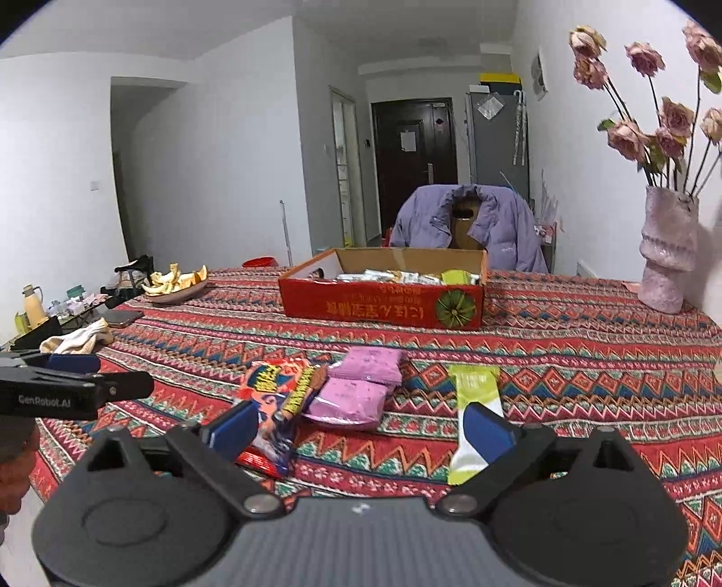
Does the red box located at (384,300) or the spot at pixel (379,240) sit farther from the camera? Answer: the spot at pixel (379,240)
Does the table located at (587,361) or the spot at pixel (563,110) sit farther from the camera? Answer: the spot at pixel (563,110)
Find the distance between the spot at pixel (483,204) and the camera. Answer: 117 centimeters
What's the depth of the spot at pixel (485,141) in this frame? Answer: 251 centimeters
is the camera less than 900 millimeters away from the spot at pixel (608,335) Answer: yes
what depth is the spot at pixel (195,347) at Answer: 48 centimeters
